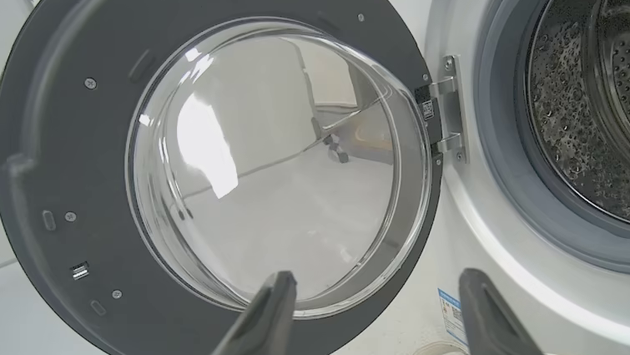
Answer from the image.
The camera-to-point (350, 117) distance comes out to 0.49 m.
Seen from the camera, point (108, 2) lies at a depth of 0.38 m.
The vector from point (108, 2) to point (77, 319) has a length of 0.28 m.
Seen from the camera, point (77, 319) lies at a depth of 0.39 m.
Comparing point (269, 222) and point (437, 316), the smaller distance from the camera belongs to point (269, 222).
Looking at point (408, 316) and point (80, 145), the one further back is point (408, 316).
